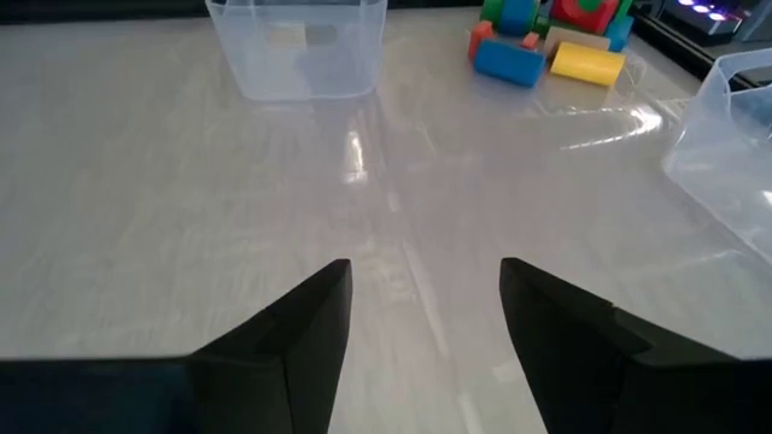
[request] Does the yellow block at <585, 64> measure wider than 3in across? Write 1 for yes and 0 for no.
[reply] 0
[request] distance from camera to the blue block at <513, 64>? A rough figure will do. Tell me briefly.
[reply] It's about 15in away.
[request] Need depth of the yellow block at <585, 64> from the camera. A rough figure will do. Tell me briefly.
[reply] It's about 15in away.
